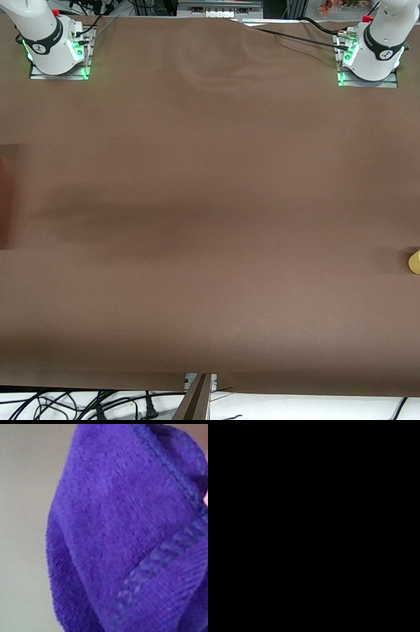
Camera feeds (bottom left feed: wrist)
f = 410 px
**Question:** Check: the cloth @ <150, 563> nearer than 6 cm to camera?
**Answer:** No

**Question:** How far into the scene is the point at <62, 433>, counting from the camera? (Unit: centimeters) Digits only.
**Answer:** 43.8

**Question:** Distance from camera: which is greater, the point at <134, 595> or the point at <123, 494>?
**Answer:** point at <123, 494>

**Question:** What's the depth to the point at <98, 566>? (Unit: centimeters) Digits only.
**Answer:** 13.6

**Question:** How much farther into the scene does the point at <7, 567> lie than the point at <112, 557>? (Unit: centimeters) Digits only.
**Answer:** 43.8

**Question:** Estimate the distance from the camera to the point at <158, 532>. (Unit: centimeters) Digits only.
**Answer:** 12.6

